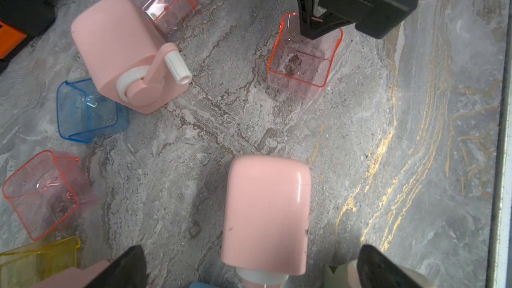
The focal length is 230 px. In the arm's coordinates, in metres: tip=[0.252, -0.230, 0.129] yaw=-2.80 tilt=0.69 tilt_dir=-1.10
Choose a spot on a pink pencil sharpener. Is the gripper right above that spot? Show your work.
Pink pencil sharpener: pixel (267, 213)
Going straight down, the gripper lands at: (261, 236)
Offset right in the picture ≈ 0.004 m
Offset up in the picture ≈ 0.012 m
Picture right, in the arm's axes = (cos(yaw), sin(yaw)) = (cos(-2.80), sin(-2.80)) = (-0.942, -0.335)
Picture up, in the arm's axes = (-sin(yaw), cos(yaw)) = (0.335, -0.942)
Move = offset right × picture right + offset up × picture up = 0.004 × (-0.942, -0.335) + 0.012 × (0.335, -0.942) = (0.000, -0.013) m
Target = tip + move = (0.252, -0.230) + (0.000, -0.013) = (0.252, -0.243) m
Distance to move = √(0.000² + (-0.013)²) = 0.013 m
Lined up (within 0.02 m)? 0.013 < 0.02, so yes
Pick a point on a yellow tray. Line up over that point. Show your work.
Yellow tray: pixel (36, 262)
Going straight down, the gripper lands at: (261, 236)
Offset right in the picture ≈ -0.212 m
Offset up in the picture ≈ -0.038 m
Picture right, in the arm's axes = (cos(yaw), sin(yaw)) = (cos(-2.80), sin(-2.80)) = (-0.942, -0.335)
Picture up, in the arm's axes = (-sin(yaw), cos(yaw)) = (0.335, -0.942)
Move = offset right × picture right + offset up × picture up = -0.212 × (-0.942, -0.335) + (-0.038) × (0.335, -0.942) = (0.187, 0.107) m
Target = tip + move = (0.252, -0.230) + (0.187, 0.107) = (0.439, -0.123) m
Distance to move = √(0.187² + 0.107²) = 0.215 m
Already lined up (within 0.02 m)? 0.215 ≥ 0.02, so no
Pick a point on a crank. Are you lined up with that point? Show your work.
Crank: pixel (156, 69)
Going straight down, the gripper lands at: (261, 236)
Offset right in the picture ≈ -0.073 m
Offset up in the picture ≈ 0.103 m
Picture right, in the arm's axes = (cos(yaw), sin(yaw)) = (cos(-2.80), sin(-2.80)) = (-0.942, -0.335)
Picture up, in the arm's axes = (-sin(yaw), cos(yaw)) = (0.335, -0.942)
Move = offset right × picture right + offset up × picture up = -0.073 × (-0.942, -0.335) + 0.103 × (0.335, -0.942) = (0.103, -0.073) m
Target = tip + move = (0.252, -0.230) + (0.103, -0.073) = (0.355, -0.303) m
Distance to move = √(0.103² + (-0.073)²) = 0.126 m
Lined up (within 0.02 m)? 0.126 ≥ 0.02, so no
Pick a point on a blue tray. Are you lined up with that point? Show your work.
Blue tray: pixel (86, 114)
Going straight down, the gripper lands at: (261, 236)
Offset right in the picture ≈ -0.191 m
Offset up in the picture ≈ 0.096 m
Picture right, in the arm's axes = (cos(yaw), sin(yaw)) = (cos(-2.80), sin(-2.80)) = (-0.942, -0.335)
Picture up, in the arm's axes = (-sin(yaw), cos(yaw)) = (0.335, -0.942)
Move = offset right × picture right + offset up × picture up = -0.191 × (-0.942, -0.335) + 0.096 × (0.335, -0.942) = (0.212, -0.026) m
Target = tip + move = (0.252, -0.230) + (0.212, -0.026) = (0.464, -0.256) m
Distance to move = √(0.212² + (-0.026)²) = 0.214 m
Lined up (within 0.02 m)? 0.214 ≥ 0.02, so no
